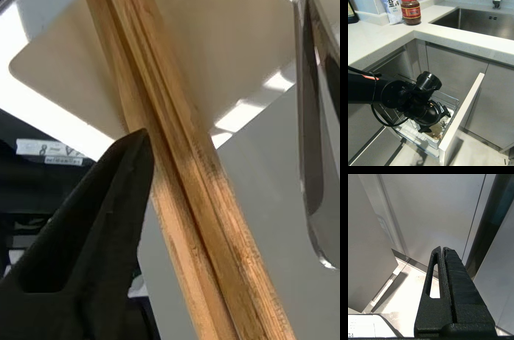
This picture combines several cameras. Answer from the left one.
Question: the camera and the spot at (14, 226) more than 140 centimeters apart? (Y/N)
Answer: N

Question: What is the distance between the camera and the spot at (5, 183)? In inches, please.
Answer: 26.1 inches

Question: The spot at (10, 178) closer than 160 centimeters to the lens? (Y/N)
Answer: Y

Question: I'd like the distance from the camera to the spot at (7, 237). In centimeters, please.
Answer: 71.6 centimeters

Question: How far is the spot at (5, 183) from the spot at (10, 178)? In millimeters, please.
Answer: 9 millimeters

